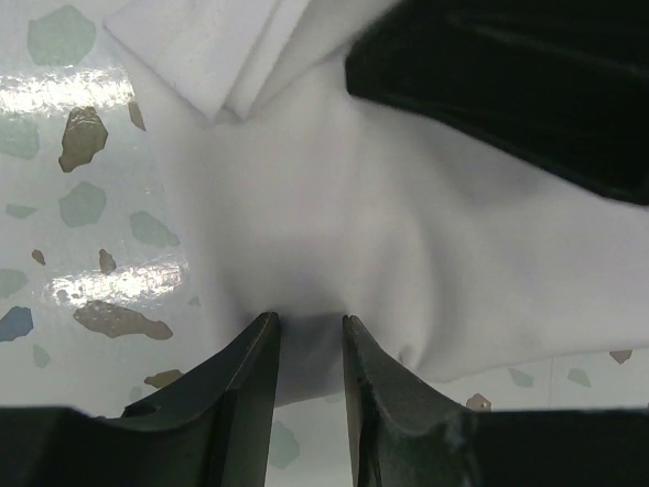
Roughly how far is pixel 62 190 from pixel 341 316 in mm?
99

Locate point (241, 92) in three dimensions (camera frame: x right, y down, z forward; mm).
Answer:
(-24, -44, 127)

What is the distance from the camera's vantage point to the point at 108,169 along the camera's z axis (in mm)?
133

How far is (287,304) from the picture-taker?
0.15m

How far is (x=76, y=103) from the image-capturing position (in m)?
0.13

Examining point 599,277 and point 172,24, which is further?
point 599,277

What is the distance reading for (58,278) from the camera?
13.9cm

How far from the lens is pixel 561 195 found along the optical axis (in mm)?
154

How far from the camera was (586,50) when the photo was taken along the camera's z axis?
0.255ft

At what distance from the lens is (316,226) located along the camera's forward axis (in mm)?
144

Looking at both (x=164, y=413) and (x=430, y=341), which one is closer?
(x=164, y=413)

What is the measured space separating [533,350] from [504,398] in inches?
0.99

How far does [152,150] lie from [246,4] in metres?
0.05

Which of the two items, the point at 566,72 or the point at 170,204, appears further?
the point at 170,204

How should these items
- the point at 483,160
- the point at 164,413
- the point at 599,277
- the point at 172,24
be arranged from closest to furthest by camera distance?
the point at 164,413
the point at 172,24
the point at 483,160
the point at 599,277

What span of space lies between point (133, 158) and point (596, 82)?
0.403 feet

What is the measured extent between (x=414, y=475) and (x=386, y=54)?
96 millimetres

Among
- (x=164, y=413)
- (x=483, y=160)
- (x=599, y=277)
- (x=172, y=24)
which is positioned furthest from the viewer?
(x=599, y=277)

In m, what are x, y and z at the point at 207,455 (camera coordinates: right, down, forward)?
(-0.017, 0.030, 0.061)

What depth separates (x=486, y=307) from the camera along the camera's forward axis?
0.524 feet

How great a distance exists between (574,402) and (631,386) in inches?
1.16

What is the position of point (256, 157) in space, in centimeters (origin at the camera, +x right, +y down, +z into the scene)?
(-2.2, -2.7, 13.7)

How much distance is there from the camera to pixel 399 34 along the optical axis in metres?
0.10
